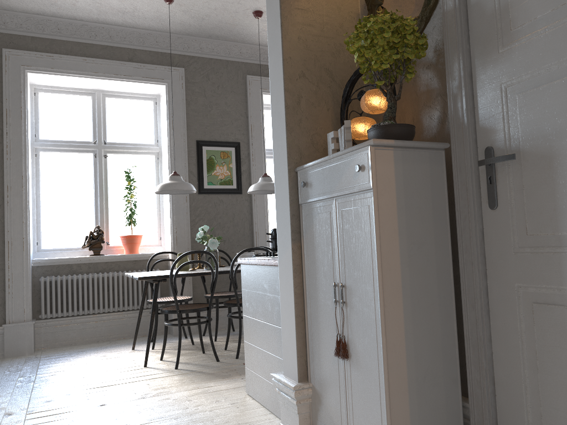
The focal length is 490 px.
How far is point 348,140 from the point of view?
6.72 ft

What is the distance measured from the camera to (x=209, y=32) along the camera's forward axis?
5.41 meters

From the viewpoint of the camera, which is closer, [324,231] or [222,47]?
[324,231]

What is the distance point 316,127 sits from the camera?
2408 millimetres

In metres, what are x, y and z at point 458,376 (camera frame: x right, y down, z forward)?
(0.58, 0.62, 1.85)

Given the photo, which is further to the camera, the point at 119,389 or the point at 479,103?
the point at 119,389

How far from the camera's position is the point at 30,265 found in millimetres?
4768

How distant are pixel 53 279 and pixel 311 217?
380 centimetres

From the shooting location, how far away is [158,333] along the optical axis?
542cm

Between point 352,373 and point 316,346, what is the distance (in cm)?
31

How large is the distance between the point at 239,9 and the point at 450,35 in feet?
11.6

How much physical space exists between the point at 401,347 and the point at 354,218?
0.50m

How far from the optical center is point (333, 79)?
2473mm

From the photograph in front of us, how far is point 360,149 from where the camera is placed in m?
1.82

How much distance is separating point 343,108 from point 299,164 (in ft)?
1.14

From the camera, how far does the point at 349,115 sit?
2.50 m

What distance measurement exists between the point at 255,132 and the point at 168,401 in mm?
3569

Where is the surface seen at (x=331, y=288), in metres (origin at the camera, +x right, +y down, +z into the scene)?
(0.11, 0.32, 2.06)

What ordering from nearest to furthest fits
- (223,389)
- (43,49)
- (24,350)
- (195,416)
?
(195,416) < (223,389) < (24,350) < (43,49)

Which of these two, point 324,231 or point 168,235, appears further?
point 168,235

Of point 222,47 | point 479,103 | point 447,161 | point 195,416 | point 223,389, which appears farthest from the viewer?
point 222,47

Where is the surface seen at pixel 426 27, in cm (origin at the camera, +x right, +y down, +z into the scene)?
(52, -79, 211)

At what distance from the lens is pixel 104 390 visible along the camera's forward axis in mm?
3325
